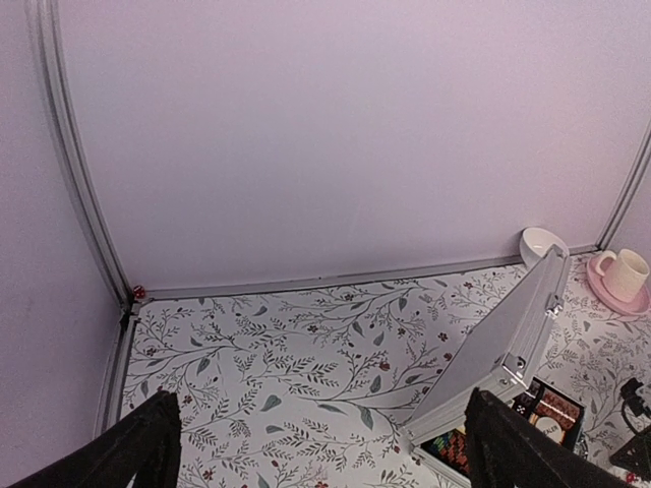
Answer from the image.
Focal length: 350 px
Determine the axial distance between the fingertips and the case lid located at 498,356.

~0.119 meters.

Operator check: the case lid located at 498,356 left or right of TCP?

Right.

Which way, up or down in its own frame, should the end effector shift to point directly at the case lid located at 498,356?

Down.

